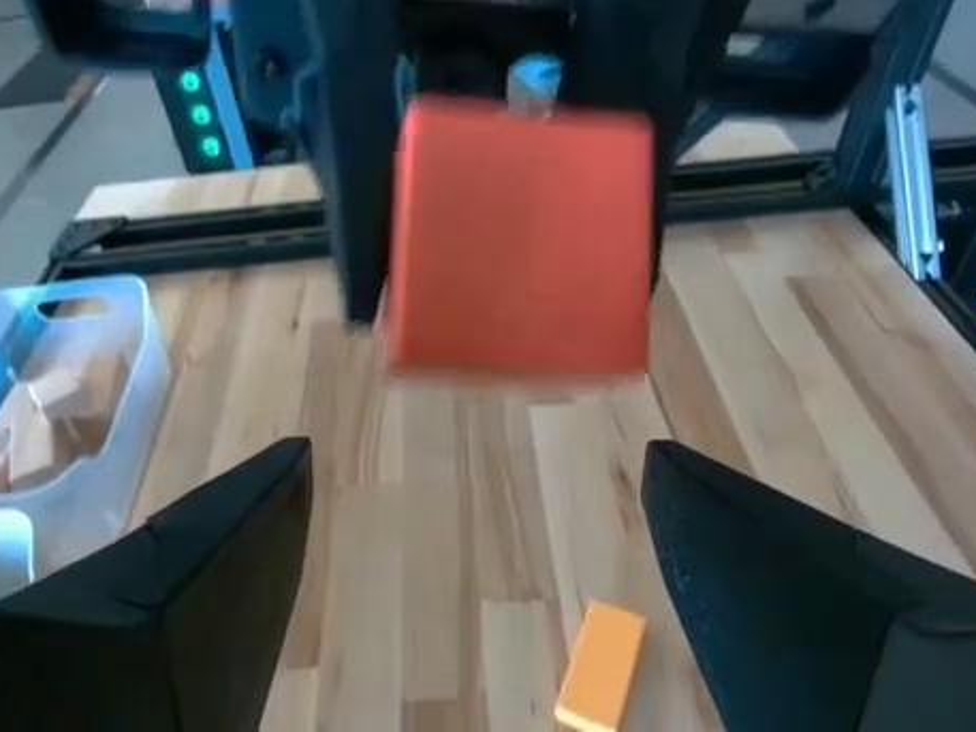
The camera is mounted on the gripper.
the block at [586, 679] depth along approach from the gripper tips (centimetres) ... 16.3
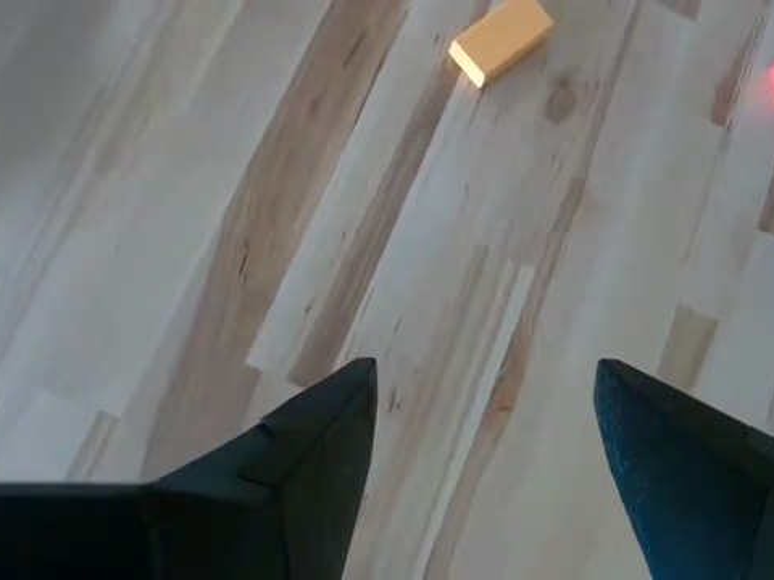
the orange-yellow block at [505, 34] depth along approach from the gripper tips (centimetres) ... 24.8
